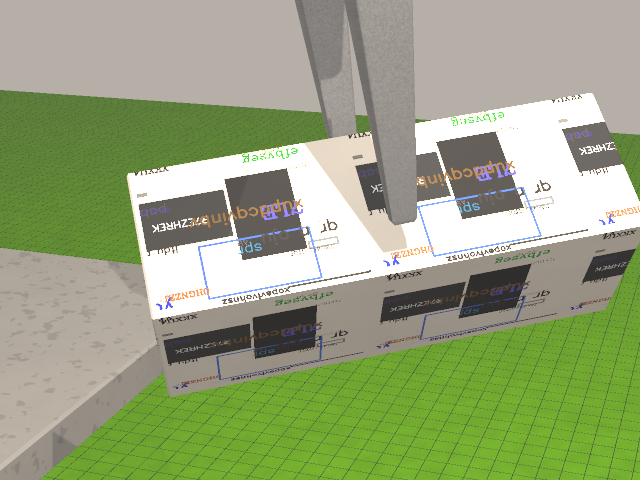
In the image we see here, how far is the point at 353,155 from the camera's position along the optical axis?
49.3cm

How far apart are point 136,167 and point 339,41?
3.91 meters

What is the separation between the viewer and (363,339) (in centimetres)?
51.2

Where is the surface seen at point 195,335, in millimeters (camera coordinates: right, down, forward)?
(-50, 38, 472)

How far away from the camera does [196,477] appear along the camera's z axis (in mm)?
2187

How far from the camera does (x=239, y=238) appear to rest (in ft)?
1.55

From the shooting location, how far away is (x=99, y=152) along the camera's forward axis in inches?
181.80

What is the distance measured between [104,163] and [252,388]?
210.3cm

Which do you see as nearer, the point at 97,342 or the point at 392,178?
the point at 392,178

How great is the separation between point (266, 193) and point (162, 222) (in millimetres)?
44

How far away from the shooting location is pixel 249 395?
8.272ft

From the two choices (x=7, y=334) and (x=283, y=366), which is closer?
(x=283, y=366)

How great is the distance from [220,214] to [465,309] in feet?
0.38

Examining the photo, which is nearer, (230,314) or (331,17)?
(230,314)

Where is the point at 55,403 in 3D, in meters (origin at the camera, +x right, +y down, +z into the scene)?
(-0.164, 0.101, 0.727)

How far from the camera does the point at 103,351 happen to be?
80.3 centimetres

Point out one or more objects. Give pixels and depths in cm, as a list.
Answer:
- box [364, 279]: 46.3 cm

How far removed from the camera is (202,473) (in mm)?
2202
